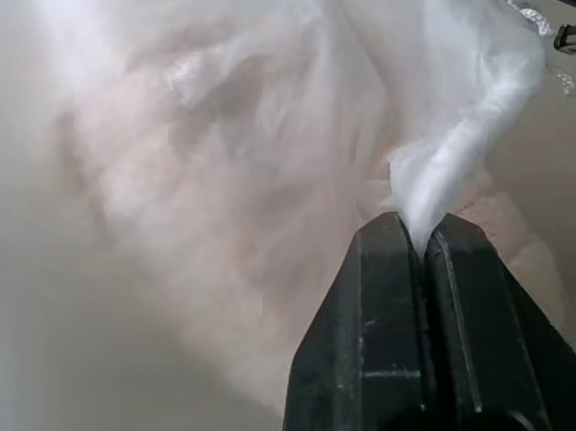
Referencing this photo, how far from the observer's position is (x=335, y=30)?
0.11 metres

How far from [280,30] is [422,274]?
0.06m

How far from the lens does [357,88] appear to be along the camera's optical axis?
4.22 inches

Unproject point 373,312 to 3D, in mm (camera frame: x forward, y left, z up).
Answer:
(66, -10, -11)

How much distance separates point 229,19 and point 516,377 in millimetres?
78

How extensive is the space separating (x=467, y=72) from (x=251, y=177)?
1.66 inches

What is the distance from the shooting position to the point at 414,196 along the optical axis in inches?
3.32

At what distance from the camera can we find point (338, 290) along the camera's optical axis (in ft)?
0.23

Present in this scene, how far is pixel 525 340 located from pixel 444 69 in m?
0.06

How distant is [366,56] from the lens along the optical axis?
109 millimetres

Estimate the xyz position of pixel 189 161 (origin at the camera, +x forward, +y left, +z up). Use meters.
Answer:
(0.103, 0.017, 0.009)

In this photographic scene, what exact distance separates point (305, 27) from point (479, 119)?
0.04 m

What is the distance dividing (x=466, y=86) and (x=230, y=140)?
42mm

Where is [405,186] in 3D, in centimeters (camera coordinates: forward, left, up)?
(8.6, -1.8, 0.4)

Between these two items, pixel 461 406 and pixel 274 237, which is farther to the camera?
pixel 274 237

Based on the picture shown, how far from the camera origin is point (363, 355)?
6.2 cm

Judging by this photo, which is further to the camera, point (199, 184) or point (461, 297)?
point (199, 184)

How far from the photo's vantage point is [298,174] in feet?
0.34

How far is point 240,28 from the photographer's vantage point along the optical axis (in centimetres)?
10.6

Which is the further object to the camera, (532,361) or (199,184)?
(199,184)

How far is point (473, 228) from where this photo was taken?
0.259 ft
